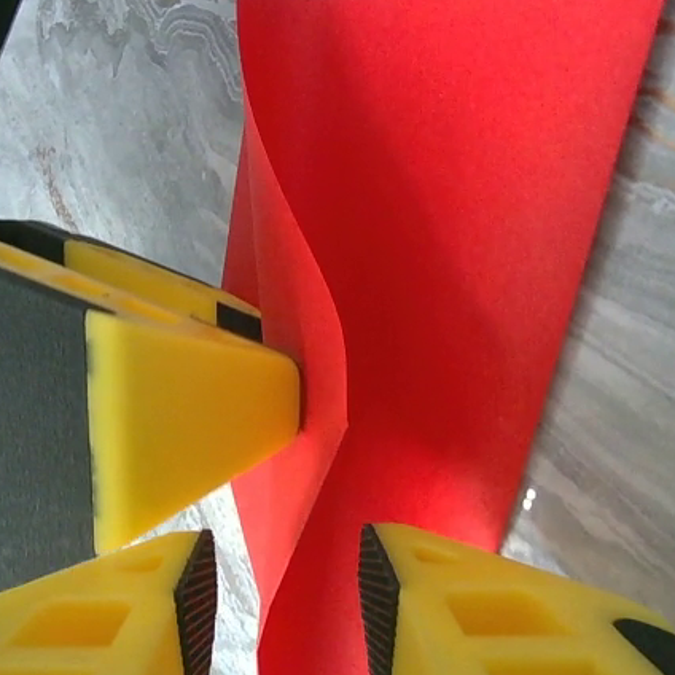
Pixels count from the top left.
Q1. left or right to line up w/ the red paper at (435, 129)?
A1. Right

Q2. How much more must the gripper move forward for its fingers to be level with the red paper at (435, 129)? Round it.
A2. 4 centimeters

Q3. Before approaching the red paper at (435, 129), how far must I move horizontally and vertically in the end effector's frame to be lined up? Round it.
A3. Right: 3 centimeters, then up: 6 centimeters

